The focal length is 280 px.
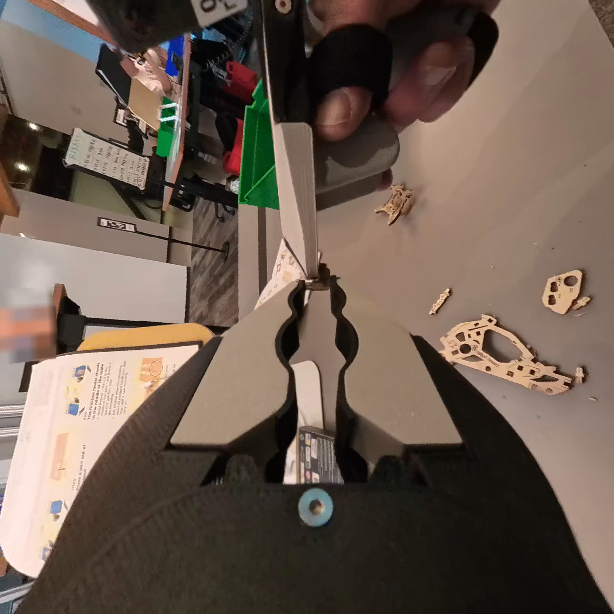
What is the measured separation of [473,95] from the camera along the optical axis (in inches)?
11.16

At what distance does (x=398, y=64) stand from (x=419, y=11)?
24mm

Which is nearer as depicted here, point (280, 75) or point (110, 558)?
point (110, 558)

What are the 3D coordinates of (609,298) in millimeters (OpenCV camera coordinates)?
(205, -5, 184)

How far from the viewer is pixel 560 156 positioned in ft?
0.709

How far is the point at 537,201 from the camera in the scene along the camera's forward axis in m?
0.225

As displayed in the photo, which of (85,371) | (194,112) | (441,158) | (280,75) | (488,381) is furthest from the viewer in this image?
(194,112)

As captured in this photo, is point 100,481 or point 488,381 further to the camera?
point 488,381

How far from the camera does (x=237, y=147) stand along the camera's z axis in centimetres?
263.4

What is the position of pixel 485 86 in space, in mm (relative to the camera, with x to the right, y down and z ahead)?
(176, -215, 274)

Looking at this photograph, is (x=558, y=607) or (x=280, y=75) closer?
(x=558, y=607)

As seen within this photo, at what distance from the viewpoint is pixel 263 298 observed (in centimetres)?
61.7

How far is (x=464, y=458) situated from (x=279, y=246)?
585mm

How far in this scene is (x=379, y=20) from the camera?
0.371 feet

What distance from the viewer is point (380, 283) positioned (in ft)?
1.187

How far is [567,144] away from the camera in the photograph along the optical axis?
8.39 inches

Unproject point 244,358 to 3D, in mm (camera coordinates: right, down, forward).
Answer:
(-19, 16, 86)

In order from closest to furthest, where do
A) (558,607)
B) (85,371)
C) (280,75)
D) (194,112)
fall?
(558,607)
(280,75)
(85,371)
(194,112)

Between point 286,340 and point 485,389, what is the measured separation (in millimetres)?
226

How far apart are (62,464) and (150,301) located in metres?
4.594

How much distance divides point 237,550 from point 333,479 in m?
0.359

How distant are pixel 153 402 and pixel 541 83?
1.168 ft

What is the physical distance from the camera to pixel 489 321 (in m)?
0.244
